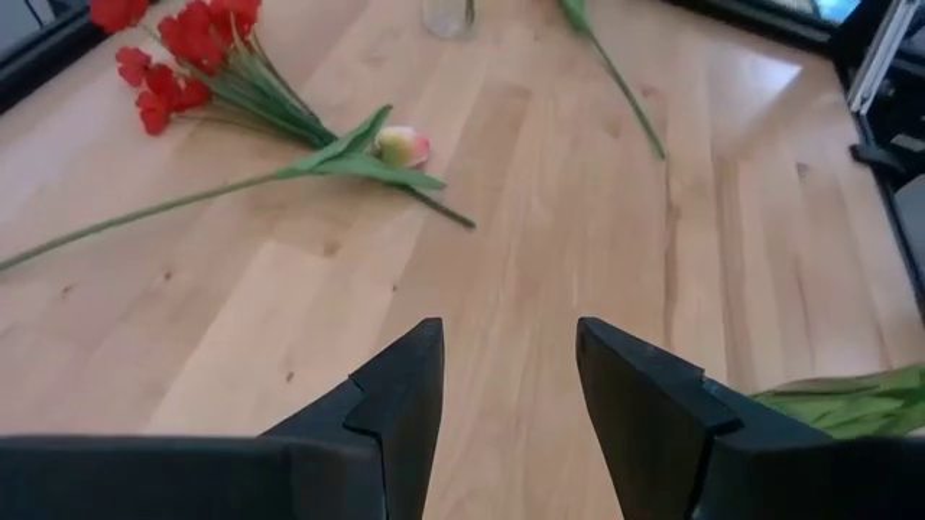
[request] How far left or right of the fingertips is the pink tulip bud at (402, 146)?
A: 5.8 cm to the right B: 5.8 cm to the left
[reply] B
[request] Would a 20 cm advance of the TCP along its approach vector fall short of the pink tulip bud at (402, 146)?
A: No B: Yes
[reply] B
